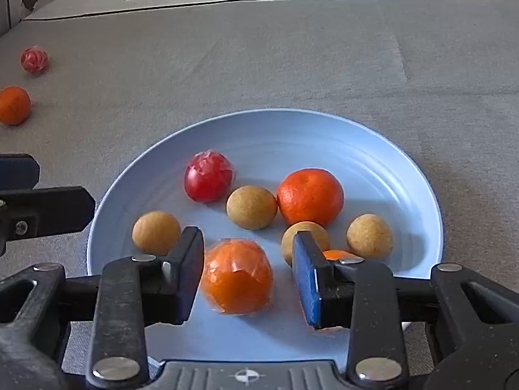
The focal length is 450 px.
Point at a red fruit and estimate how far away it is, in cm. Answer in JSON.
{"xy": [208, 177], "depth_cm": 27.5}
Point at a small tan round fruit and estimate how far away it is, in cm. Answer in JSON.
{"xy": [251, 207], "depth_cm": 25.2}
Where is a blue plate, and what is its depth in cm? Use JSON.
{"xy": [267, 145], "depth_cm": 31.1}
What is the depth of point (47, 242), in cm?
27.5
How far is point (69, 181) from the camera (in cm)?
32.1
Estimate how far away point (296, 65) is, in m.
0.406
